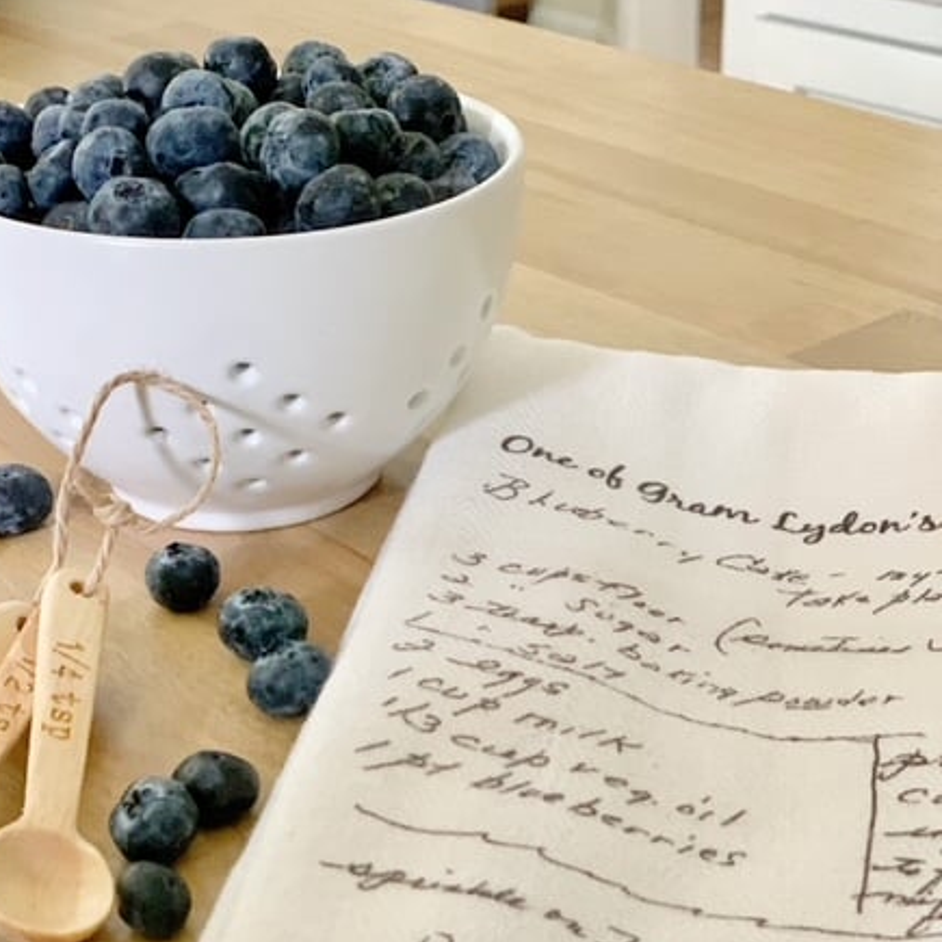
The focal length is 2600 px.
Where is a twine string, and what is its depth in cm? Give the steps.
Pixel: (105, 490)
Edge pixels: (48, 574), (185, 384)
Apparent size = √((185 − 48)² + (574 − 384)²) = 234 px
Physical size ≈ 4.9 cm
Depth = focal length × physical size / apparent size = 2600 × 4.9 / 234 = 54.4 cm
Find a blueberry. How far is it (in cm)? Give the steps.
Pixel: (226, 189)
Edge pixels: (174, 182), (271, 193)
Apparent size = √((271 − 174)² + (193 − 182)²) = 98 px
Physical size ≈ 2.0 cm
Depth = focal length × physical size / apparent size = 2600 × 2.0 / 98 = 53.1 cm
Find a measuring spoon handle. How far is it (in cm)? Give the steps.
Pixel: (63, 700)
Edge pixels: (50, 828), (72, 574)
Apparent size = √((72 − 50)² + (828 − 574)²) = 255 px
Physical size ≈ 4.8 cm
Depth = focal length × physical size / apparent size = 2600 × 4.8 / 255 = 48.9 cm
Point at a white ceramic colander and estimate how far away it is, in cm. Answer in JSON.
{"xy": [237, 338], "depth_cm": 52.7}
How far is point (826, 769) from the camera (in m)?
0.472
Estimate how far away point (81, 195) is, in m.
0.537
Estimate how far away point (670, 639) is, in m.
0.514
